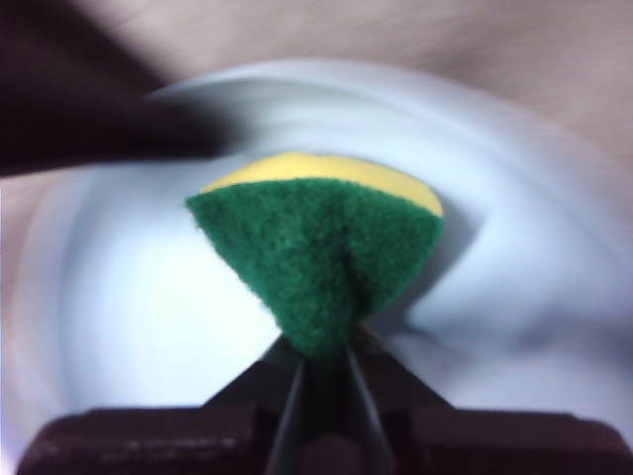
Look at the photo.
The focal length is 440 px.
range point x=618, y=197 to point x=600, y=93 (cm): 7.6
range point x=558, y=59 to point x=487, y=67 (cm): 4.8
range point x=396, y=76 to point x=324, y=306 (cm): 27.4
point x=334, y=246 camera range (cm): 9.9
estimated depth of point x=618, y=197 (cm): 27.9
point x=487, y=67 camera distance (cm): 32.5
depth diff point x=396, y=76 - point x=324, y=306 (cm): 23.3
point x=558, y=59 z distance from camera (cm): 31.6
